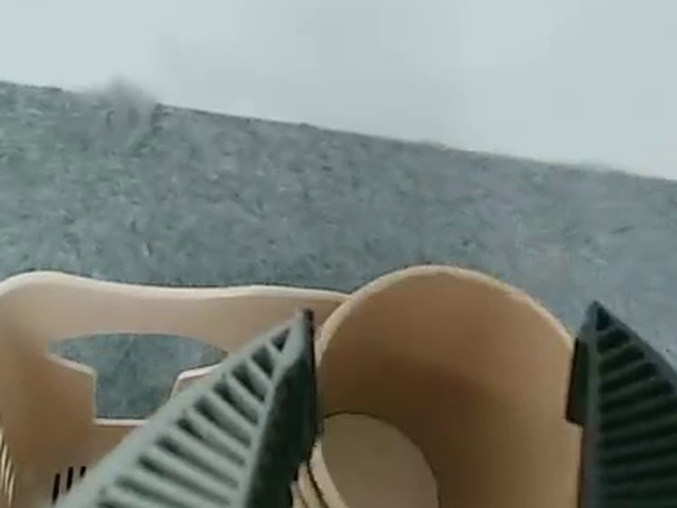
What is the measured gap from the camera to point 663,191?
1.700ft

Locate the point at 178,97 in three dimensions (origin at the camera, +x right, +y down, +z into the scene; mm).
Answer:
(-84, -83, 436)

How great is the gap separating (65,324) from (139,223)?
18.4 cm

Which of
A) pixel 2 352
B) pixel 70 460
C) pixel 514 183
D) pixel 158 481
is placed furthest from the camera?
pixel 514 183

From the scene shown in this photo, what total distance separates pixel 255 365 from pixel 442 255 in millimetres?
330

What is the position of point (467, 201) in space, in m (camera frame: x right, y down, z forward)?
(0.075, -0.030, 0.467)

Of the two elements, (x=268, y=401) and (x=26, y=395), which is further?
(x=26, y=395)

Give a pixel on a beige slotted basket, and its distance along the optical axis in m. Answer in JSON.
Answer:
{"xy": [33, 401], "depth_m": 0.246}

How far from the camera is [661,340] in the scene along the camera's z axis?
1.479ft

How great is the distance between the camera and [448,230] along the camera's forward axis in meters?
0.452

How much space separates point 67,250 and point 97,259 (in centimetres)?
1.4

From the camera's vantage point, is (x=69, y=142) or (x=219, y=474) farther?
(x=69, y=142)

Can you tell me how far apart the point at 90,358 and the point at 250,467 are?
0.281m

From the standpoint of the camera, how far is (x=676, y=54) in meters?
0.408

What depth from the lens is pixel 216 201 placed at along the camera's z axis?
16.59 inches

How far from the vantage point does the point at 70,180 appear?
40.6cm

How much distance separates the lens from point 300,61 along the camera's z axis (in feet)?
1.366

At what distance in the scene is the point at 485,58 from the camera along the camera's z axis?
0.411 m
